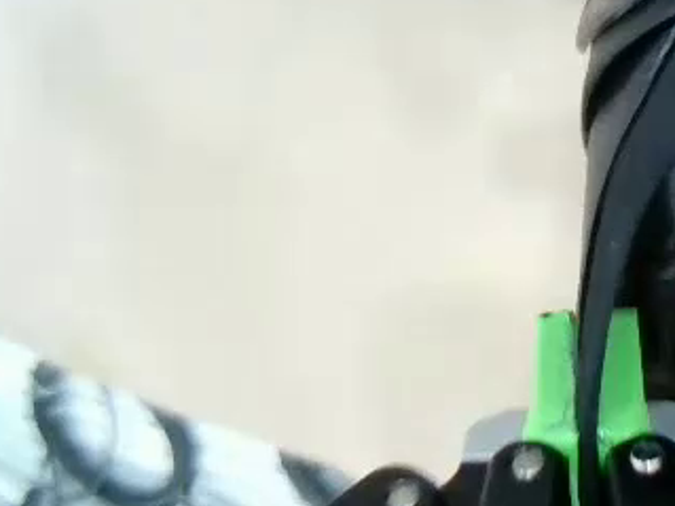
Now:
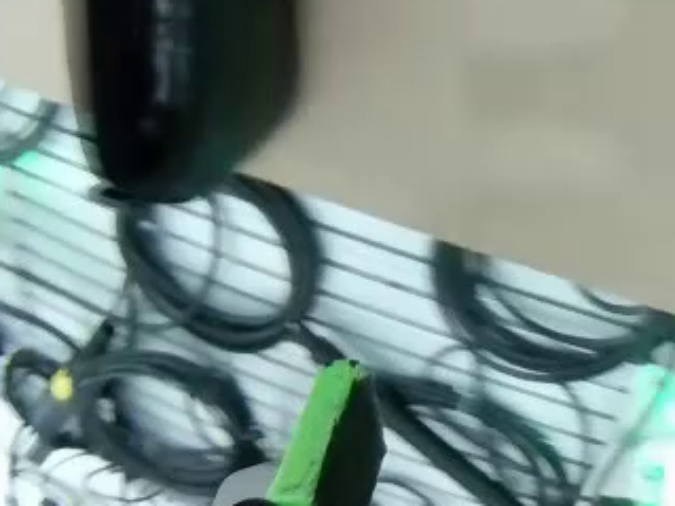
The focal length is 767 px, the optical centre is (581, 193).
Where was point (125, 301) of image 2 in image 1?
[49, 470]
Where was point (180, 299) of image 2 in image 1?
[90, 473]
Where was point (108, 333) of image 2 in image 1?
[37, 497]
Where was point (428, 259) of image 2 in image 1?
hidden
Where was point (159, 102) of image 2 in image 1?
moved
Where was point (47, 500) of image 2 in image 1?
out of view
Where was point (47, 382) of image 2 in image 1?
out of view
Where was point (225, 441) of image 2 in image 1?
out of view
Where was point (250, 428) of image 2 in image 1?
out of view
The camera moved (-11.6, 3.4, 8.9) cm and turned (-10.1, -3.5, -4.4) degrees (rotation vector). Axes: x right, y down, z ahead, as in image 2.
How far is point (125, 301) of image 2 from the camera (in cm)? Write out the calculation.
Match in image 1: (49, 470)
Lens distortion: too large to triangulate
Depth by eye ≈ 58.8 cm
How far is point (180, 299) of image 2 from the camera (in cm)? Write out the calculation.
Match in image 1: (90, 473)
Lens distortion: too large to triangulate
Depth by eye ≈ 56.7 cm
